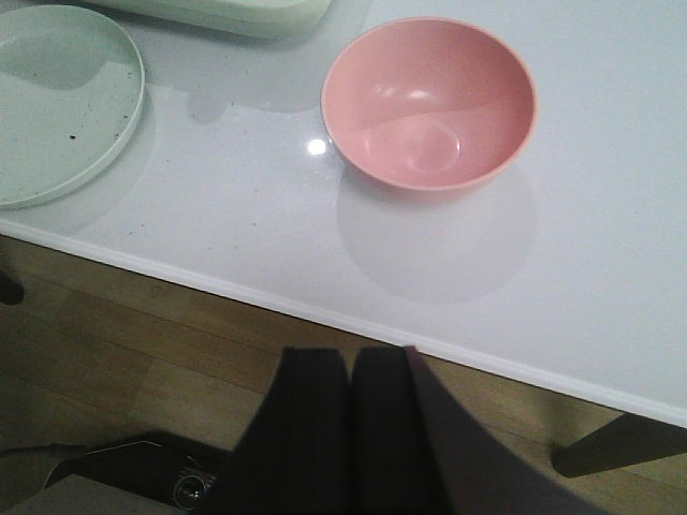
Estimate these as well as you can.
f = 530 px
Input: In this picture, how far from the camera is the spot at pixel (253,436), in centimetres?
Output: 8.2 cm
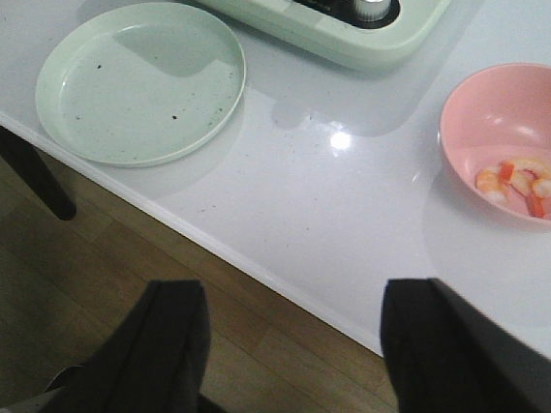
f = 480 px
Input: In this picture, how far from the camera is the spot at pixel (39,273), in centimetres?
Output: 120.9 cm
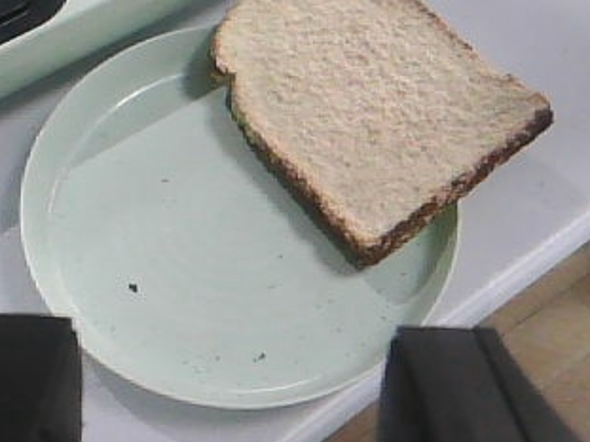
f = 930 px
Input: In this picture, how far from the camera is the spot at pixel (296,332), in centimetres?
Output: 38.3 cm
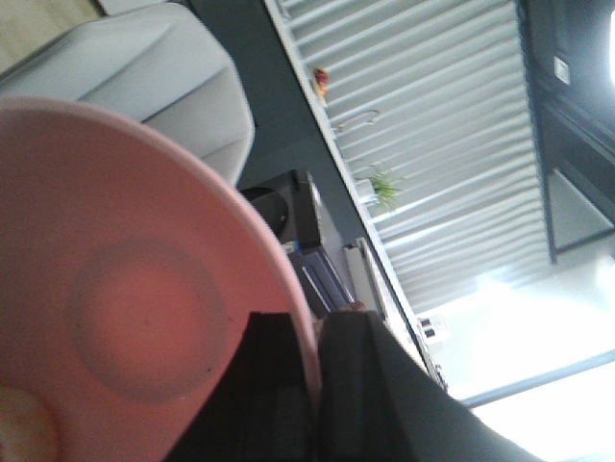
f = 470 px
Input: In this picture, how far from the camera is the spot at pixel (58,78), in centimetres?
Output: 86.6 cm
